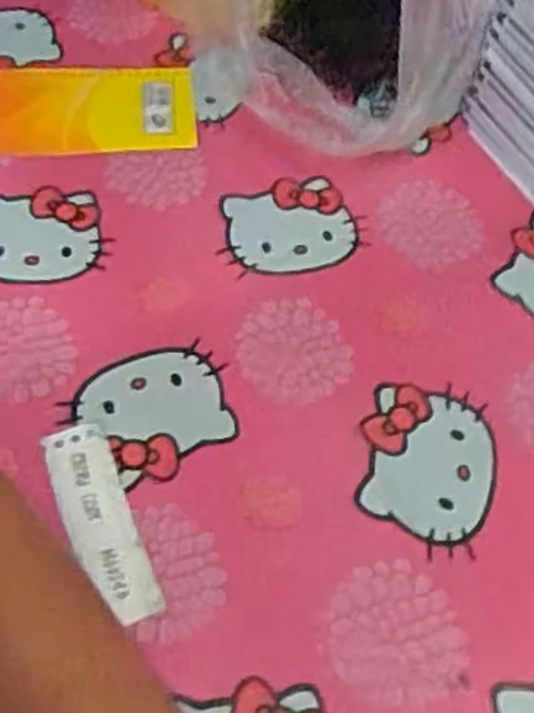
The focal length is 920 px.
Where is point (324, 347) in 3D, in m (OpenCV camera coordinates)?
(0.033, -0.005, 0.516)

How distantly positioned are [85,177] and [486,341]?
0.268 metres

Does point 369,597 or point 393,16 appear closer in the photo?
point 369,597

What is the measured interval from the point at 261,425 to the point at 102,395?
8.6 cm

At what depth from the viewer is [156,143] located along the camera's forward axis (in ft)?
1.958

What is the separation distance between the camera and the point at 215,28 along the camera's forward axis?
0.635 metres

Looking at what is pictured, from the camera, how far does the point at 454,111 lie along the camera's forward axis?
0.607 meters

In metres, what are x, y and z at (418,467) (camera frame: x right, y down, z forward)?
(0.078, 0.057, 0.474)

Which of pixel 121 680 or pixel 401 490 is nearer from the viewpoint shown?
pixel 121 680

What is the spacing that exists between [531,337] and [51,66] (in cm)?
37.8

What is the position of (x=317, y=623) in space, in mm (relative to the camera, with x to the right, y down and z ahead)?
(23, 123, 428)

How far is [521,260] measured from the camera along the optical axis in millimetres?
551

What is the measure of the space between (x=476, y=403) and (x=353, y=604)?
0.133 m

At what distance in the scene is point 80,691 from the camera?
34.9 cm

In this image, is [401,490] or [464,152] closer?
[401,490]

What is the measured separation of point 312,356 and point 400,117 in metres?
0.167

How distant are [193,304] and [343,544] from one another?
166 millimetres

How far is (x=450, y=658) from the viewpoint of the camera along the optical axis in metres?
0.422

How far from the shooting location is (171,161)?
589 mm

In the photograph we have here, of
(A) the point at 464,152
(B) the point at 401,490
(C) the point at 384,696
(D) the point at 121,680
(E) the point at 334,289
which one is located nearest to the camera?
(D) the point at 121,680

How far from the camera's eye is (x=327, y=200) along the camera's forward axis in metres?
0.571

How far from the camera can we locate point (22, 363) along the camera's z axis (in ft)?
1.642

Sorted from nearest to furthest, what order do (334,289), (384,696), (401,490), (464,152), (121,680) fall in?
(121,680) < (384,696) < (401,490) < (334,289) < (464,152)
